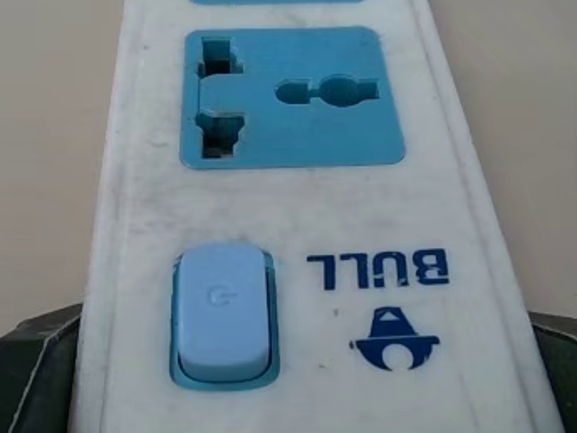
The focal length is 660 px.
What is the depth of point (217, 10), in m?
0.112
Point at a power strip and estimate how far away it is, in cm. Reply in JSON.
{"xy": [309, 361], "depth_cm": 7.5}
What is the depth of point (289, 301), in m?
0.079
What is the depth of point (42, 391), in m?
0.070
